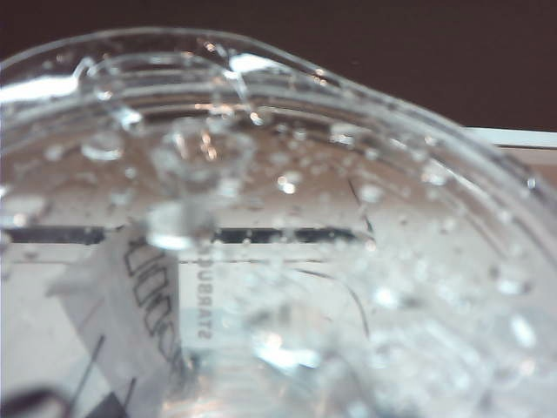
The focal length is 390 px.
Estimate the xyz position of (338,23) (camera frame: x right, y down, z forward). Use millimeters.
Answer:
(39, -135, 289)

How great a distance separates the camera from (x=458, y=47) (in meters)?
0.311

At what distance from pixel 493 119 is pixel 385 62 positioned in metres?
0.125

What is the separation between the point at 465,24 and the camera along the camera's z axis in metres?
0.301

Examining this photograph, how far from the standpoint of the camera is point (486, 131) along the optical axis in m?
0.367

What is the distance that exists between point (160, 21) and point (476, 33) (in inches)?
9.28

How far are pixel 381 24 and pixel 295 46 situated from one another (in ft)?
0.214

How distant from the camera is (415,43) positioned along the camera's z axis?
0.305 metres

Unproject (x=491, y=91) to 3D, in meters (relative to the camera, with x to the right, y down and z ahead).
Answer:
(0.176, -0.102, 0.340)

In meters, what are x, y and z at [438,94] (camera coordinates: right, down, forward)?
(0.129, -0.098, 0.336)

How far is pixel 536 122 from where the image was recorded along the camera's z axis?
1.208 ft

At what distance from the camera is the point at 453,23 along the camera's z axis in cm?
29.9

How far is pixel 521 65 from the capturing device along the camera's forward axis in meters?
0.329

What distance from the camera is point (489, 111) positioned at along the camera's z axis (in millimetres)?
354

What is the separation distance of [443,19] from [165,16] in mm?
201

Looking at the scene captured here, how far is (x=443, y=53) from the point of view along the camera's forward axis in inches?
12.34

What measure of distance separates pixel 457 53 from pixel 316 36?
0.379 ft
